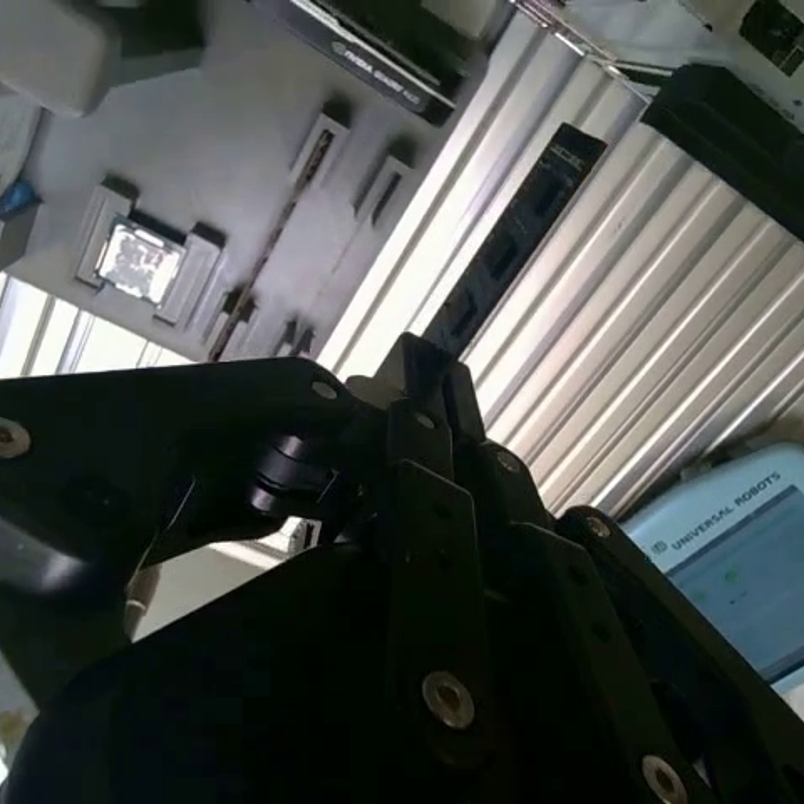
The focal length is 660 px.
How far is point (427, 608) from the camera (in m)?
0.072
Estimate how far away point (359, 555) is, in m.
0.087
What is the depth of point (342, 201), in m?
0.335
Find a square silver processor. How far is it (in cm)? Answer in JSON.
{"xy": [141, 260], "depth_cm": 33.3}
